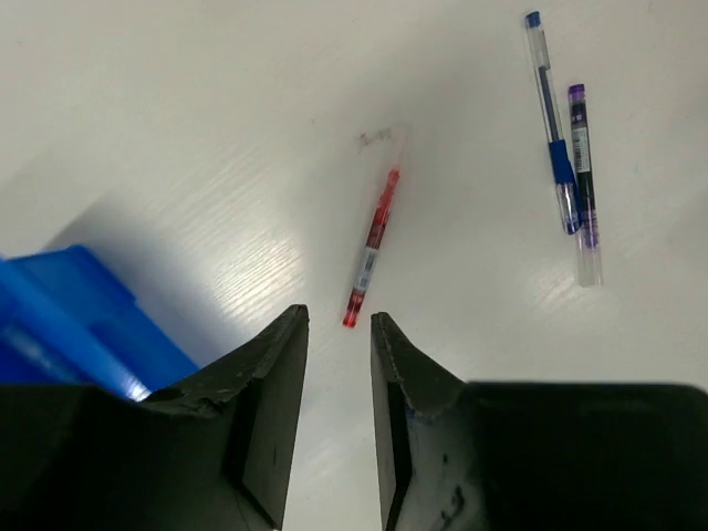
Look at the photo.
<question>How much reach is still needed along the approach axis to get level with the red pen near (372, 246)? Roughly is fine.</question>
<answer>About 12 centimetres.</answer>
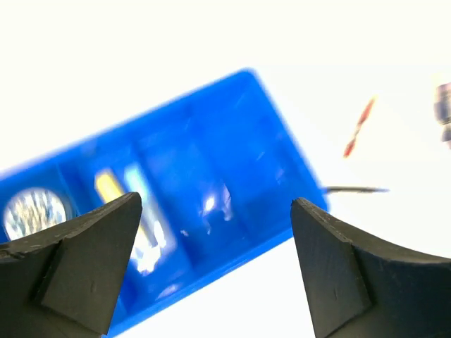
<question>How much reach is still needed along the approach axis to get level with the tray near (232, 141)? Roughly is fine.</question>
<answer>About 20 centimetres.</answer>
